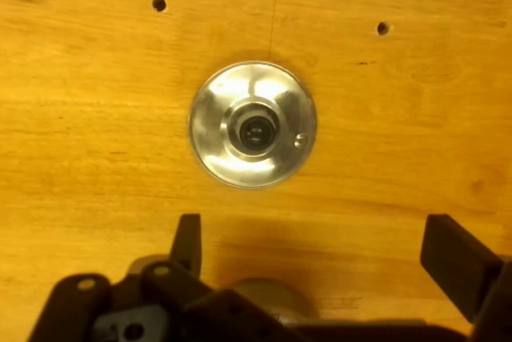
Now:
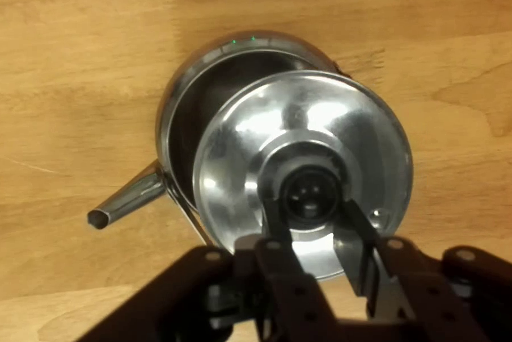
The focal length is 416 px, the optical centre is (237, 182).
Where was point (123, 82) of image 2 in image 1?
hidden
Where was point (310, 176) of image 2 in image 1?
moved
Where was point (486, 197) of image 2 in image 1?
out of view
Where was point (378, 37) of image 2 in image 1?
[359, 289]
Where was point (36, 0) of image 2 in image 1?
[118, 228]
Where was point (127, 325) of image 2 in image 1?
on the gripper
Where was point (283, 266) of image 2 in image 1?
on the gripper
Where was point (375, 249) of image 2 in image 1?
on the gripper
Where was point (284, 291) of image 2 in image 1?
on the gripper
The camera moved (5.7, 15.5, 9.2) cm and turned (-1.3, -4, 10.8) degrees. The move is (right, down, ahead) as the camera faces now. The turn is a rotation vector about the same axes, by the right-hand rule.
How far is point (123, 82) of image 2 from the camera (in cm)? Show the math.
Same point in image 1: hidden, so can't triangulate
Depth: about 27.1 cm
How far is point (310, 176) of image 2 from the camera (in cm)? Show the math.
Same point in image 1: it moved, so can't triangulate
Depth: about 16.1 cm
